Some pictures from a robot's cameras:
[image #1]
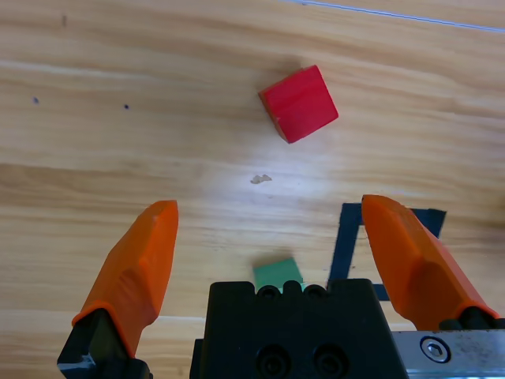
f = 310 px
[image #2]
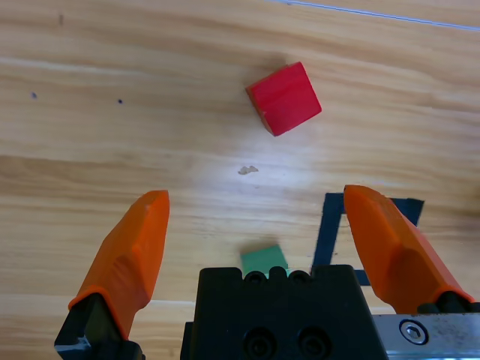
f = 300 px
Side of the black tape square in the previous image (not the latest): right.
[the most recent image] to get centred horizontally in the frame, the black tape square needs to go left.
